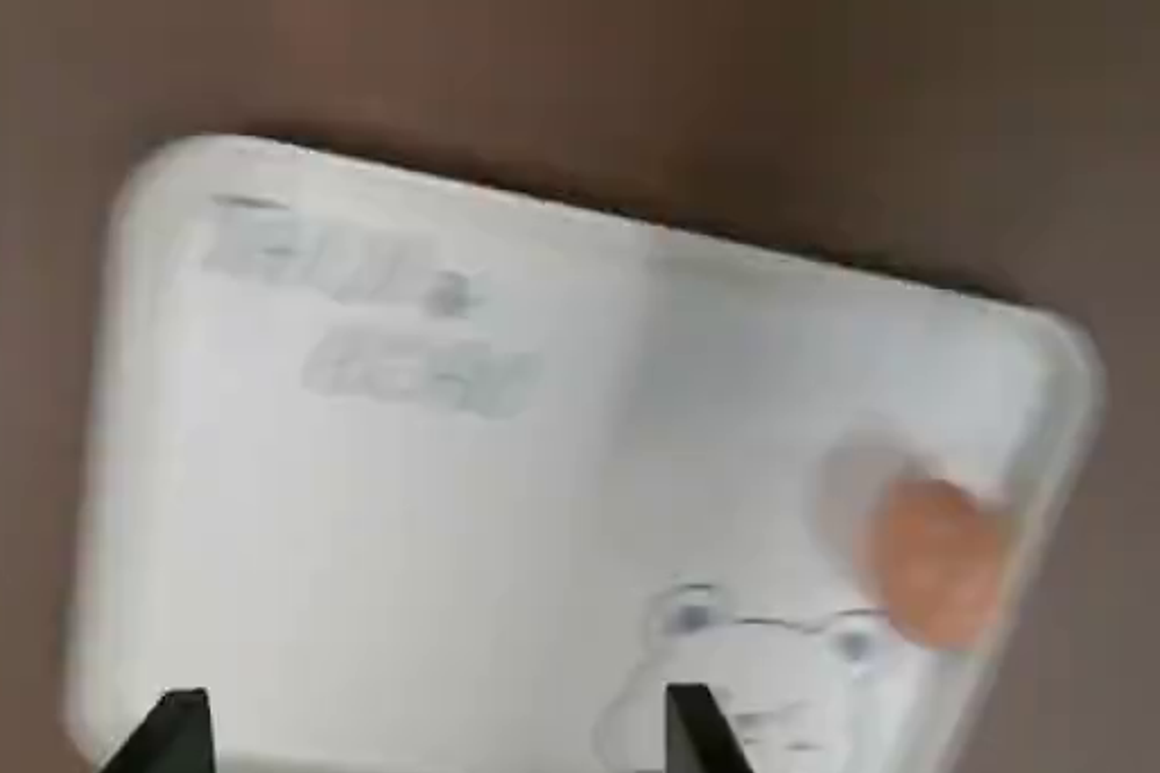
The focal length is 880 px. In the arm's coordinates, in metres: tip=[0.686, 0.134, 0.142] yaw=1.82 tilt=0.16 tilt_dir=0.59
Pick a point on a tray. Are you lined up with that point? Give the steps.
Tray: at (448, 502)
Where the gripper would land: (446, 452)
Offset right in the picture ≈ 0.001 m
Offset up in the picture ≈ -0.018 m
Picture right, in the arm's axes = (cos(yaw), sin(yaw)) = (cos(1.82), sin(1.82)) = (-0.247, 0.969)
Picture up, in the arm's axes = (-sin(yaw), cos(yaw)) = (-0.969, -0.247)
Move = offset right * picture right + offset up * picture up = 0.001 * (-0.247, 0.969) + (-0.018) * (-0.969, -0.247) = (0.017, 0.005) m
New position = tip + move = (0.686, 0.134) + (0.017, 0.005) = (0.703, 0.139) m
Distance to move = sqrt(0.017^2 + 0.005^2) = 0.018 m
Lined up (within 0.02 m)? 0.018 < 0.02, so yes
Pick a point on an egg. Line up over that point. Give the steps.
Egg: at (932, 554)
Where the gripper would land: (446, 452)
Offset right in the picture ≈ 0.153 m
Offset up in the picture ≈ -0.030 m
Picture right, in the arm's axes = (cos(yaw), sin(yaw)) = (cos(1.82), sin(1.82)) = (-0.247, 0.969)
Picture up, in the arm's axes = (-sin(yaw), cos(yaw)) = (-0.969, -0.247)
Move = offset right * picture right + offset up * picture up = 0.153 * (-0.247, 0.969) + (-0.030) * (-0.969, -0.247) = (-0.009, 0.156) m
New position = tip + move = (0.686, 0.134) + (-0.009, 0.156) = (0.677, 0.290) m
Distance to move = sqrt((-0.009)^2 + 0.156^2) = 0.156 m
Lined up before moving (within 0.02 m)? 0.156 >= 0.02, so no
